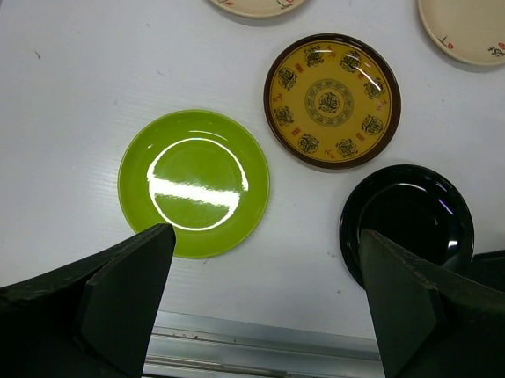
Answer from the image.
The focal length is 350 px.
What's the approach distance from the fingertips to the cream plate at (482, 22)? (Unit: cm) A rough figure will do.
The cream plate at (482, 22): 35 cm.
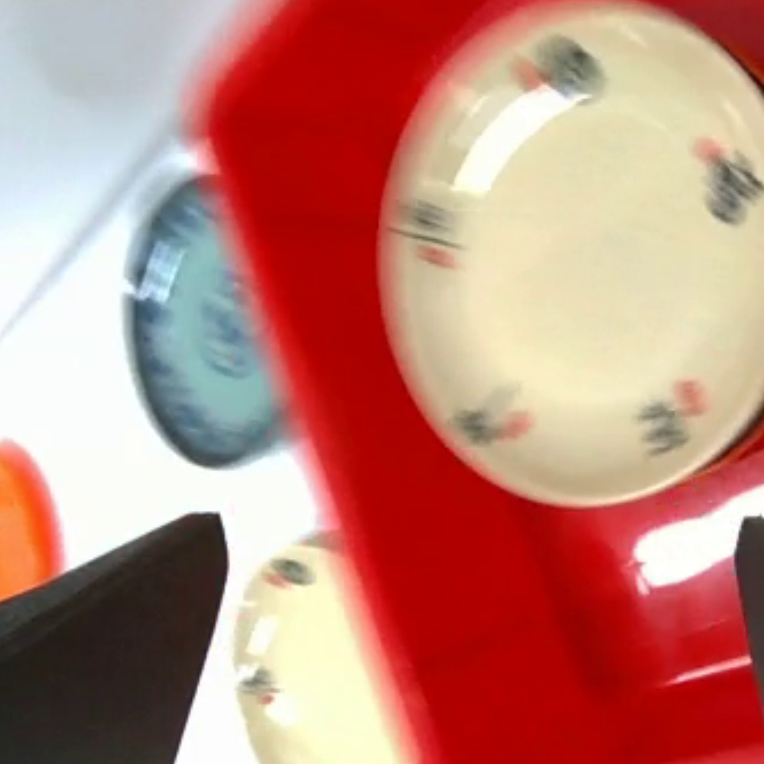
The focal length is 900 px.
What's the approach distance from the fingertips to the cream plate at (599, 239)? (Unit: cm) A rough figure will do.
The cream plate at (599, 239): 15 cm.
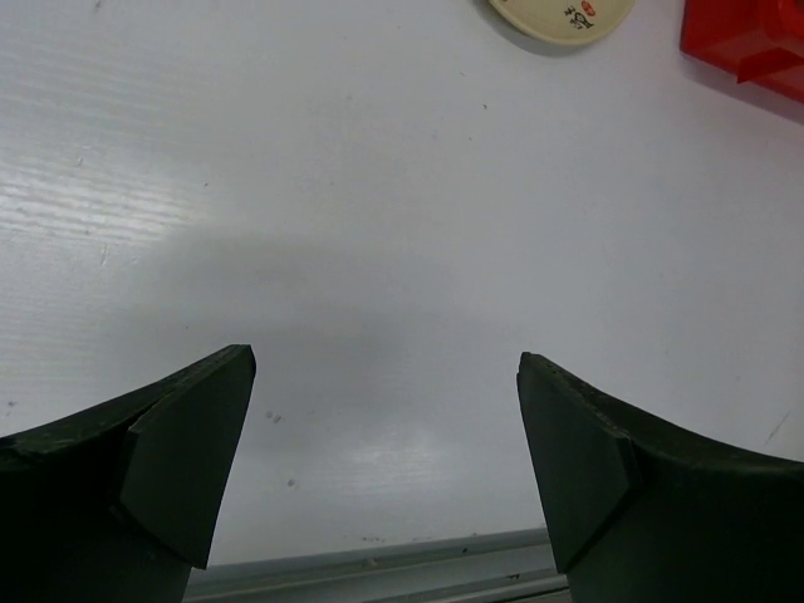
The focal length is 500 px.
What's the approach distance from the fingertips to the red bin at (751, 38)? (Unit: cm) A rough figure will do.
The red bin at (751, 38): 26 cm.
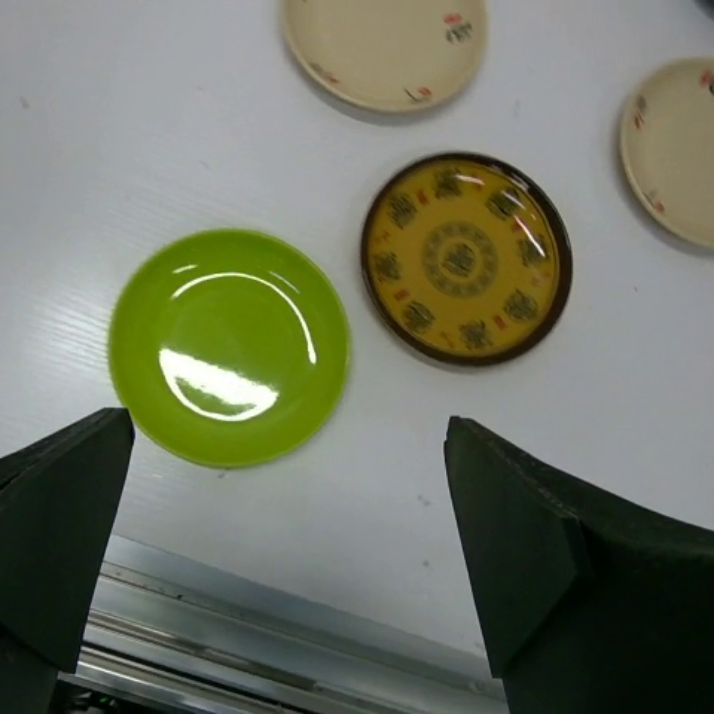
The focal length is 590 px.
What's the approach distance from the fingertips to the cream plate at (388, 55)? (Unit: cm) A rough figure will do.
The cream plate at (388, 55): 36 cm.
